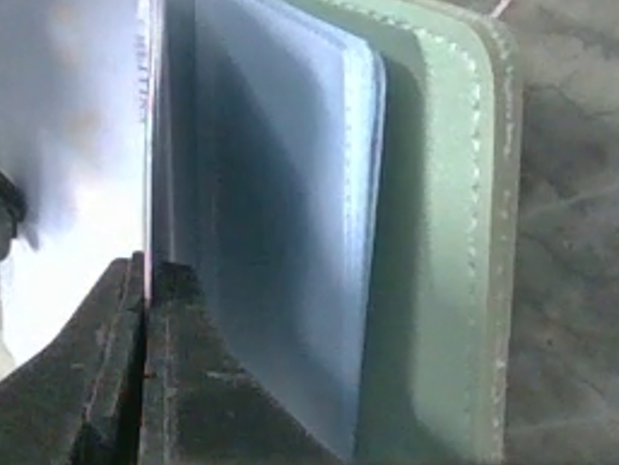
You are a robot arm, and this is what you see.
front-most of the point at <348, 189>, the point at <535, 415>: The point at <348, 189>.
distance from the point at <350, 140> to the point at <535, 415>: 5 centimetres.
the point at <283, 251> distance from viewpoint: 15 centimetres.
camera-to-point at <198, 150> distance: 17 centimetres.
